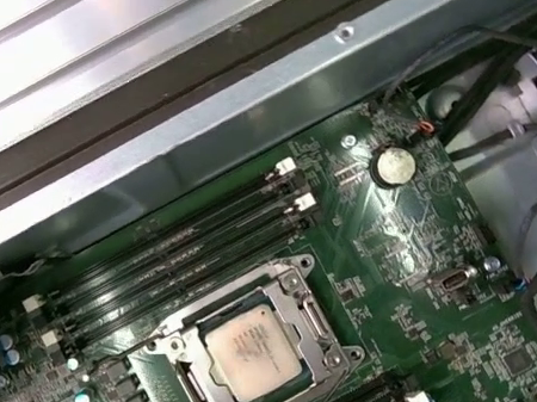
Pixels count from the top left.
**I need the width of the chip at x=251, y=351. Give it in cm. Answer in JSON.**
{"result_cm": 4.4}

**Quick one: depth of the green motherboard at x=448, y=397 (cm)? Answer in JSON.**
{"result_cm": 25.0}

